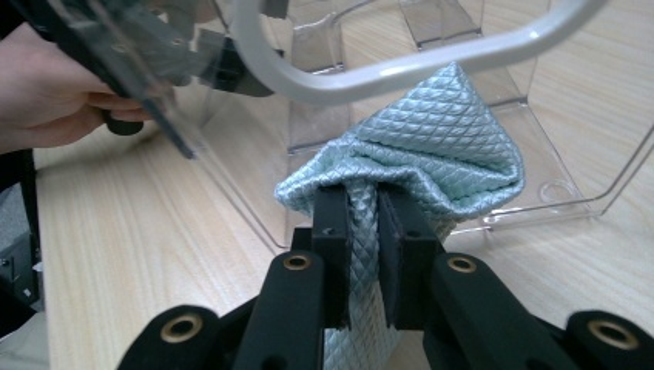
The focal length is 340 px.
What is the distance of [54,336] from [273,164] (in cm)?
14.8

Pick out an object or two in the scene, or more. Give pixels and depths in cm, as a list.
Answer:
- cloth [432,145]: 9.3 cm

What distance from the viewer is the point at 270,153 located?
0.222m

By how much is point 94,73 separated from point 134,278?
0.109 meters

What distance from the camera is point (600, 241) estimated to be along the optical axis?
14.1 cm

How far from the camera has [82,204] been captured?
9.24 inches

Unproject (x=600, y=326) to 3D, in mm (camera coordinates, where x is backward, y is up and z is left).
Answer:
(-53, -23, -44)

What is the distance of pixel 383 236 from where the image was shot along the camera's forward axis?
85 mm

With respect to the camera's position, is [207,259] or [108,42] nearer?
[108,42]

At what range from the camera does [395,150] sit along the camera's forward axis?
0.095 meters

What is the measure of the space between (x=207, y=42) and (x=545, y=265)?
0.176 metres

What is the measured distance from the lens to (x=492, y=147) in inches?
3.65

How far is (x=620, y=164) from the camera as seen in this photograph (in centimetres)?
16.1

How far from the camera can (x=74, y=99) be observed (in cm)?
18.9

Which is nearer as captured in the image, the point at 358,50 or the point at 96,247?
the point at 96,247

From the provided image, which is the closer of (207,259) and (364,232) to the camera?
(364,232)

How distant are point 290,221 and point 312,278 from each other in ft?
0.404

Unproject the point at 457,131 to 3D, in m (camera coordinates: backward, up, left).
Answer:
(-0.091, 0.014, -0.035)
